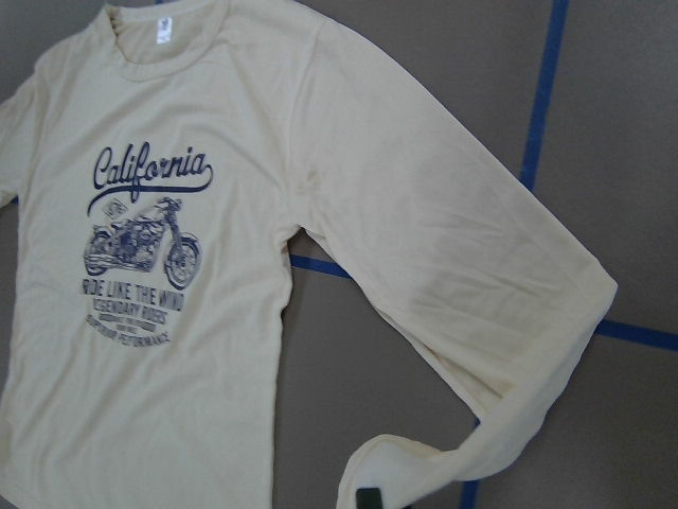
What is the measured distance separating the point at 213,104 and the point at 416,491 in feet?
1.248

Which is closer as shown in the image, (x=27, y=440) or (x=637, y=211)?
(x=637, y=211)

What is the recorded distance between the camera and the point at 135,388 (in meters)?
0.489

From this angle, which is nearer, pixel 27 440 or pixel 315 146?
pixel 315 146

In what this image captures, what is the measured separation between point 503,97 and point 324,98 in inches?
5.70

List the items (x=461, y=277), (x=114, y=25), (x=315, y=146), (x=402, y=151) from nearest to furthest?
(x=461, y=277) → (x=402, y=151) → (x=315, y=146) → (x=114, y=25)

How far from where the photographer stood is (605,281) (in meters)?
0.308

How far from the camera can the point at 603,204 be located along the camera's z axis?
312mm

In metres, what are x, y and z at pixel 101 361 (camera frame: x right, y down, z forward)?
(-0.252, 0.114, 0.517)

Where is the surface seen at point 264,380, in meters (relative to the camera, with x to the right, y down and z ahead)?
(-0.065, 0.109, 0.419)

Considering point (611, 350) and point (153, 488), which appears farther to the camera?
point (153, 488)

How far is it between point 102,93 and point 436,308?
0.447m

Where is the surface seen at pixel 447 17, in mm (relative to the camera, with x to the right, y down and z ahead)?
(81, -178, 369)

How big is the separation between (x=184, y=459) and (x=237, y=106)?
1.083 feet

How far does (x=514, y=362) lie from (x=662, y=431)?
90 mm

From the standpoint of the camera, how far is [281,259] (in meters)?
0.414

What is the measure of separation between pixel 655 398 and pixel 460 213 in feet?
0.544

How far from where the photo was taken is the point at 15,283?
23.71 inches

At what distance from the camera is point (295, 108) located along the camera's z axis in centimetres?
42.3

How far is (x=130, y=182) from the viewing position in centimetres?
51.4

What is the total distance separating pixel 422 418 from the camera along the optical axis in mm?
356

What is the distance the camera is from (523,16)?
344 millimetres

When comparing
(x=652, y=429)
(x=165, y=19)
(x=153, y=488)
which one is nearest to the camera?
(x=652, y=429)
